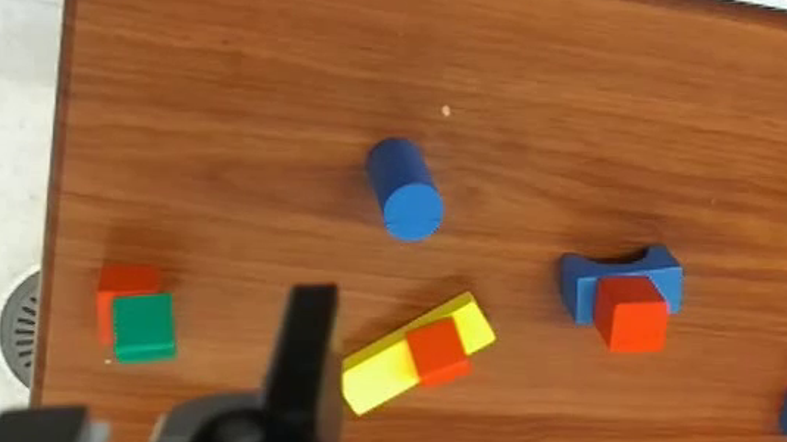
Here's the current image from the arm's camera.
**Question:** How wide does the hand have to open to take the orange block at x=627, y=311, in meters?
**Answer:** 0.038

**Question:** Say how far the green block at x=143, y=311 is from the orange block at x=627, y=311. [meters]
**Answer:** 0.245

